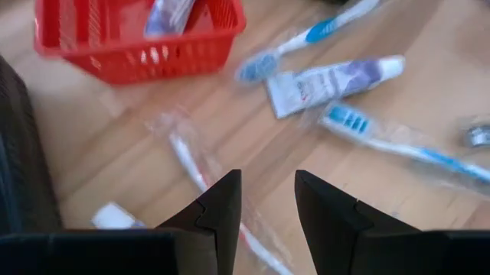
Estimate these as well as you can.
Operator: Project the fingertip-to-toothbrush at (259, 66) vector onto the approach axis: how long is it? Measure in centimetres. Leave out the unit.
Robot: 9.6
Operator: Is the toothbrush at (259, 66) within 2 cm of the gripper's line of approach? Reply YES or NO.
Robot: NO
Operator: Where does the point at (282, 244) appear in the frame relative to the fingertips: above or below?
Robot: below
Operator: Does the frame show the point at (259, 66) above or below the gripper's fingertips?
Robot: above
